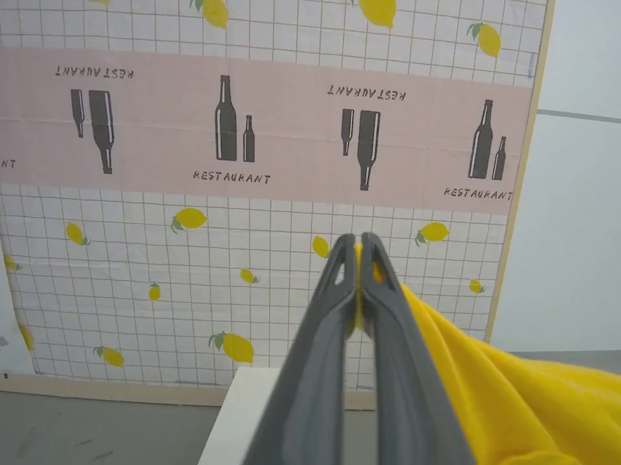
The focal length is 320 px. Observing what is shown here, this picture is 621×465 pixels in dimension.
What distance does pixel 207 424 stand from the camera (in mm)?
886

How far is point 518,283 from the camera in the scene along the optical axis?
95.6 centimetres

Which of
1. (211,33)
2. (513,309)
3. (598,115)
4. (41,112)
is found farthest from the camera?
(513,309)

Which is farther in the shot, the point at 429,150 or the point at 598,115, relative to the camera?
the point at 598,115

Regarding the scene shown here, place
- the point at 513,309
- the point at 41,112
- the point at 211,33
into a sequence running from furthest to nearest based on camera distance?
the point at 513,309 → the point at 41,112 → the point at 211,33

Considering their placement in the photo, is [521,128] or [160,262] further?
[160,262]

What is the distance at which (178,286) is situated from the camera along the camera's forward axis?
830mm

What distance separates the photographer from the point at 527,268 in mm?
940

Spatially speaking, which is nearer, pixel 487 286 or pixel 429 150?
pixel 429 150

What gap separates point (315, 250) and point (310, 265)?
0.042 metres

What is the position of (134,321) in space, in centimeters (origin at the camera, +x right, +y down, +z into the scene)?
(-45.4, 23.0, 86.8)

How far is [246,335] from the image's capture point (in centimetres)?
86.3

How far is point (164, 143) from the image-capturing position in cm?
72.2

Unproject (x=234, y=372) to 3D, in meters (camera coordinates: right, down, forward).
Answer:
(-0.207, 0.384, 0.901)

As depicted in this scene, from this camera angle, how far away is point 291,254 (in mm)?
789

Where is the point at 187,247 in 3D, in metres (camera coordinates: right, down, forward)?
(-0.295, 0.034, 0.796)

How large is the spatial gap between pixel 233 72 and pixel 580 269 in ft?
3.850

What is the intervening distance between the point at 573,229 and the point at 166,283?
3.910ft

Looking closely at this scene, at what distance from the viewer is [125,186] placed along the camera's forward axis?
759mm

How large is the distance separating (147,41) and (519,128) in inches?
32.89

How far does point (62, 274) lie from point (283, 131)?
66.1 centimetres

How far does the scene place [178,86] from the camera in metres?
0.683

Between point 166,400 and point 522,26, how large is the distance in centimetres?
130.7
